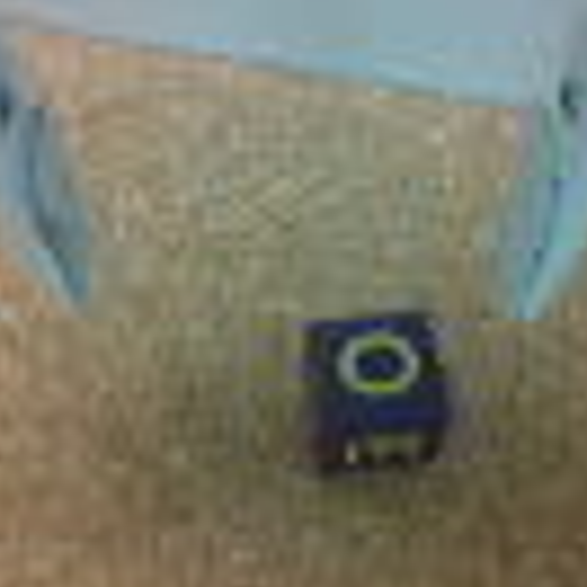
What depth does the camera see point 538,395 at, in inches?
about 11.6 inches
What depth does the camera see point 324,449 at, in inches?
about 10.2 inches
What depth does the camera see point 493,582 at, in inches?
about 10.4 inches
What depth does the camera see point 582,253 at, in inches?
about 12.7 inches
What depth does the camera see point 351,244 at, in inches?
about 12.7 inches
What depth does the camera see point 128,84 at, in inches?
about 14.0 inches
